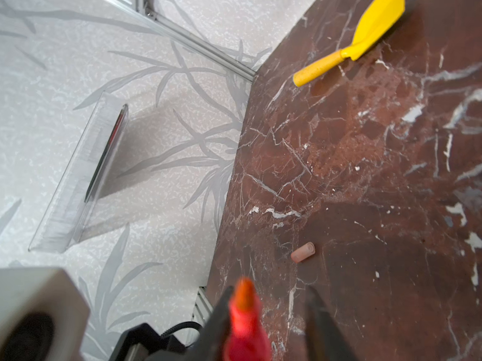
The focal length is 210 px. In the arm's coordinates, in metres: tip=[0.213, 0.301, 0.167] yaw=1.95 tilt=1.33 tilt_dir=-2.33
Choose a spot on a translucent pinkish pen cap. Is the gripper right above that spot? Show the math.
Translucent pinkish pen cap: at (306, 249)
Going straight down, the gripper lands at: (264, 296)
Gap right in the picture ~ -0.132 m (measured in the arm's xy plane; from this camera angle, the point appears right of the landing spot)
Gap up in the picture ~ 0.075 m
Picture right, in the arm's axes = (cos(yaw), sin(yaw)) = (cos(1.95), sin(1.95)) = (-0.370, 0.929)
Picture up, in the arm's axes = (-sin(yaw), cos(yaw)) = (-0.929, -0.370)
Move = gap right * picture right + gap up * picture up = -0.132 * (-0.370, 0.929) + 0.075 * (-0.929, -0.370) = (-0.021, -0.150) m
Target = tip + move = (0.213, 0.301) + (-0.021, -0.150) = (0.192, 0.151) m
Distance to move = sqrt((-0.021)**2 + (-0.150)**2) = 0.151 m
Lined up (within 0.02 m)? 0.151 >= 0.02, so no
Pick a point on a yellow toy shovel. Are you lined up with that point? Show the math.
Yellow toy shovel: at (385, 9)
Going straight down, the gripper lands at: (264, 296)
Gap right in the picture ~ 0.080 m
Gap up in the picture ~ 0.304 m
Picture right, in the arm's axes = (cos(yaw), sin(yaw)) = (cos(1.95), sin(1.95)) = (-0.370, 0.929)
Picture up, in the arm's axes = (-sin(yaw), cos(yaw)) = (-0.929, -0.370)
Move = gap right * picture right + gap up * picture up = 0.080 * (-0.370, 0.929) + 0.304 * (-0.929, -0.370) = (-0.312, -0.038) m
Target = tip + move = (0.213, 0.301) + (-0.312, -0.038) = (-0.099, 0.263) m
Distance to move = sqrt((-0.312)**2 + (-0.038)**2) = 0.314 m
Lined up (within 0.02 m)? 0.314 >= 0.02, so no
